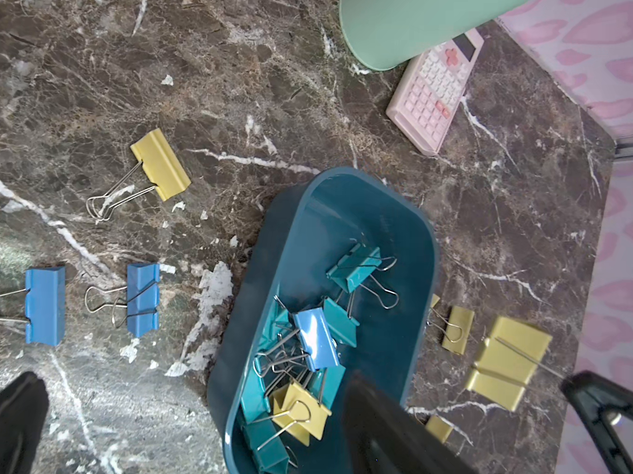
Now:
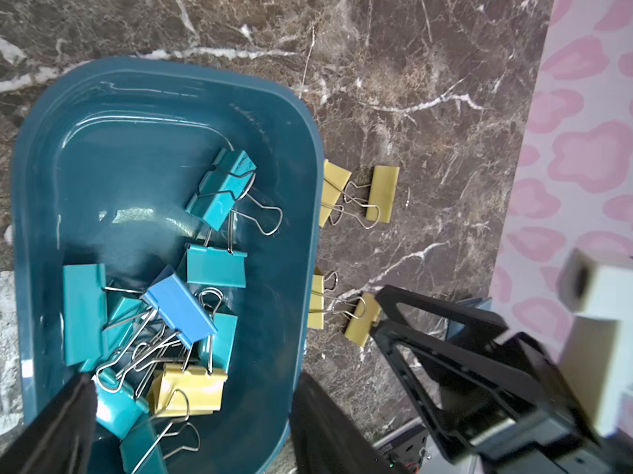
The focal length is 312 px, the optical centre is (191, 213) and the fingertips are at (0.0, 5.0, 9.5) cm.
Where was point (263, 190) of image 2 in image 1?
[383, 280]
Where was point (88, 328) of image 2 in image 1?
[268, 315]
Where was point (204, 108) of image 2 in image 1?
[358, 214]
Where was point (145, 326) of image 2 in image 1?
[286, 341]
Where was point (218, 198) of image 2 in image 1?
[358, 269]
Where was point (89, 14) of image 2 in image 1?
[311, 144]
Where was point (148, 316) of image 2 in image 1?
[292, 332]
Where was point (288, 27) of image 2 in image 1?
[409, 188]
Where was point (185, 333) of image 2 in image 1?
[312, 357]
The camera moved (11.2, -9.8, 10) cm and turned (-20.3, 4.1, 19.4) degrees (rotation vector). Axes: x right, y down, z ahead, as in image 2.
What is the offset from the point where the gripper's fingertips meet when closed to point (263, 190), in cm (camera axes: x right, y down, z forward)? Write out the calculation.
Match in image 1: (383, 280)
Lens distortion: small
Without the rotation = (383, 280) rotated by (20.3, -4.1, -19.4) degrees = (350, 107)
Parallax in x = 350 − 263 = 87 px
Pixels from centre = 350 − 191 = 159 px
Depth = (focal length × move right − pixels from centre × move ahead) ÷ parallax = (312 × 11.2 − 159 × 10) ÷ 87 = (3494.4 − 1590) ÷ 87 = 1904.4 ÷ 87 = 21.9 cm
Right of the camera = (x − centre x) × depth ÷ focal length = (263 − 191) × 21.9 ÷ 312 = 5.1 cm
Down from the camera = (y − centre y) × depth ÷ focal length = (190 − 213) × 21.9 ÷ 312 = -1.6 cm
From the fingertips = (right, down, depth) − fingertips = (5.1, -1.6, 21.9) − (0.0, 5.0, 9.5) = (5.1, -6.6, 12.4) cm
Between the fingers? no
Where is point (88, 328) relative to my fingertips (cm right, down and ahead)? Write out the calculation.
Match in image 1: (268, 315)
Lens distortion: small
Without the rotation = (268, 315) rotated by (20.3, -4.1, -19.4) degrees = (252, 177)
Parallax in x = 252 − 88 = 164 px
Pixels from centre = 252 − 191 = 61 px
Depth = (focal length × move right − pixels from centre × move ahead) ÷ parallax = (312 × 11.2 − 61 × 10) ÷ 164 = (3494.4 − 610) ÷ 164 = 2884.4 ÷ 164 = 17.6 cm
Right of the camera ≈ -5.8 cm
Down from the camera ≈ 6.1 cm
From the fingertips = (right, down, depth) − fingertips = (-5.8, 6.1, 17.6) − (0.0, 5.0, 9.5) = (-5.8, 1.1, 8.1) cm
Between the fingers? no
